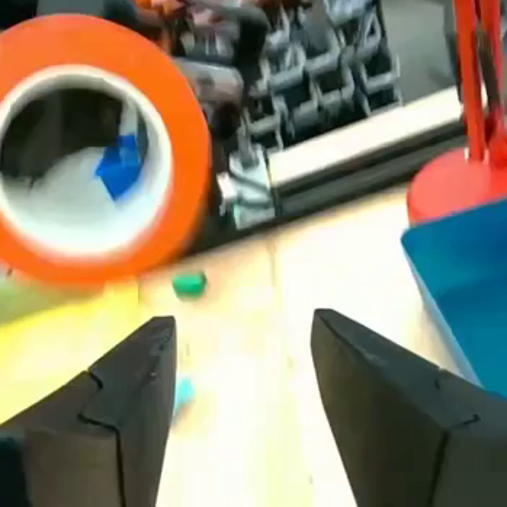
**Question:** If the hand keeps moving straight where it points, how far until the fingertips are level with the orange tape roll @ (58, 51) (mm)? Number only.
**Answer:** 14

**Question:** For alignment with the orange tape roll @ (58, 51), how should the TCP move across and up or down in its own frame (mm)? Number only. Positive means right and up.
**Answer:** [-41, 60]

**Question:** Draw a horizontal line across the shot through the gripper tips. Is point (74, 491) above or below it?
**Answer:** below

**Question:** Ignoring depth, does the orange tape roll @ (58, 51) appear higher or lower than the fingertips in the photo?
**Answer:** higher

